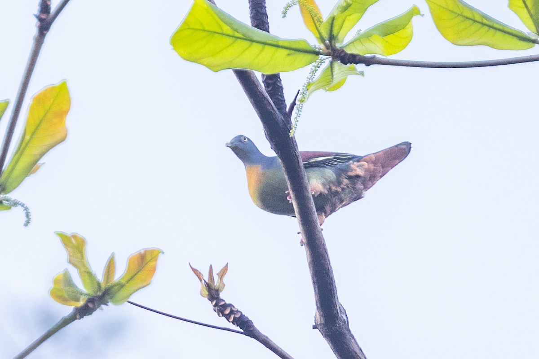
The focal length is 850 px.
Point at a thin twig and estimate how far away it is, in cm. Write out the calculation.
Position in the image: (186, 320)
Endpoints: (127, 301), (245, 334)
Apparent span = sqrt((245 - 127)^2 + (334 - 301)^2) = 123 px
Real span: about 18.0 cm
Distance from the camera = focal length * real span / apparent span = 850 * 18.0 / 123 = 124.4 cm
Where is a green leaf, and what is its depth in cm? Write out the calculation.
Position in the image: (385, 36)
Endpoints: (346, 51), (420, 14)
Apparent span = sqrt((420 - 346)^2 + (51 - 14)^2) = 83 px
Real span: about 10.9 cm
Distance from the camera = focal length * real span / apparent span = 850 * 10.9 / 83 = 111.6 cm
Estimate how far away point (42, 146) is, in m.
1.063
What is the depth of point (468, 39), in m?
1.086
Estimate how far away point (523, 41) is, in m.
1.077
